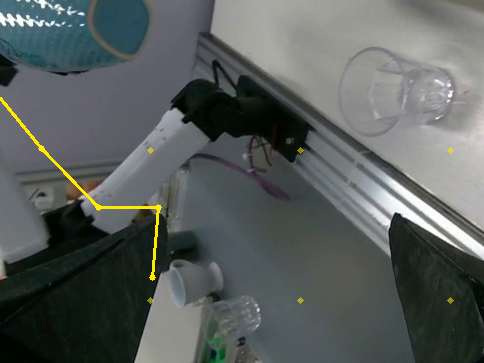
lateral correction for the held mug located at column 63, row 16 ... left: 141mm
